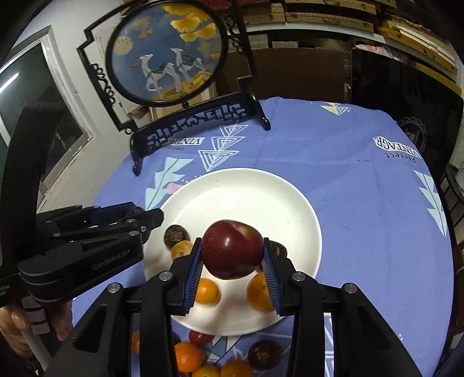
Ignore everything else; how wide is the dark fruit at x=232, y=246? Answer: 0.037 m
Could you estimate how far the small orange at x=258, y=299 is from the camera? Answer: 0.167 m
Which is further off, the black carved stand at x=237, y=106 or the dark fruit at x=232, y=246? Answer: The black carved stand
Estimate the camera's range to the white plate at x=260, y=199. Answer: 0.287 m
